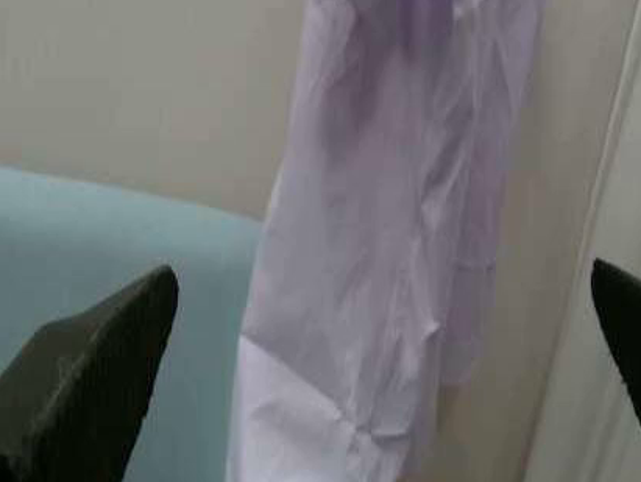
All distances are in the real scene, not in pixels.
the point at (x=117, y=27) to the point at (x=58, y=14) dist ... 2.8 in
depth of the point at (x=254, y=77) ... 27.6 in
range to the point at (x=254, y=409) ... 18.2 in
